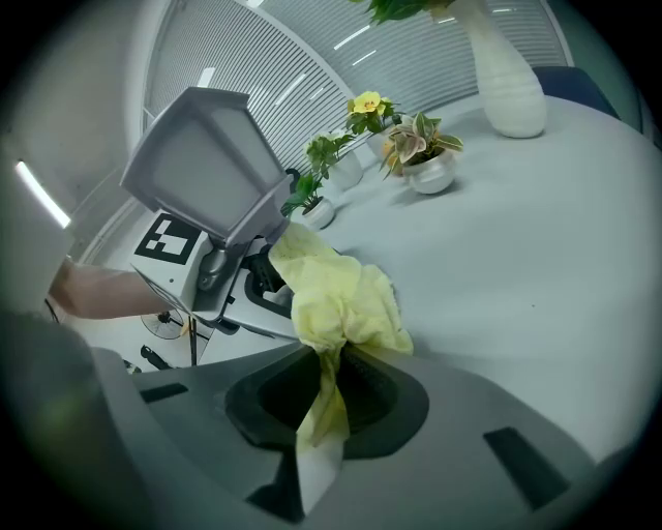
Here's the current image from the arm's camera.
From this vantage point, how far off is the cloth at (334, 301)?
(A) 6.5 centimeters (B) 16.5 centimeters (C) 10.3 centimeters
C
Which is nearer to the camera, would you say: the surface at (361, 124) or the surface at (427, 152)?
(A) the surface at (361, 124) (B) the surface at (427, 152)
B
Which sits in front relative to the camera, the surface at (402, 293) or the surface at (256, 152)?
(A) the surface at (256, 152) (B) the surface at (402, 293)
A
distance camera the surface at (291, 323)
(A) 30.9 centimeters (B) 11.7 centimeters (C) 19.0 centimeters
B
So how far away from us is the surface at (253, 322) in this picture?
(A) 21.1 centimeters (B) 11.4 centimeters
B
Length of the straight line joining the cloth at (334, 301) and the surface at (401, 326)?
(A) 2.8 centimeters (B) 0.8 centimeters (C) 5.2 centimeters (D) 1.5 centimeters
C
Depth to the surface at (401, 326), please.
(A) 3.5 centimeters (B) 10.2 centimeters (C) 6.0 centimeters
B
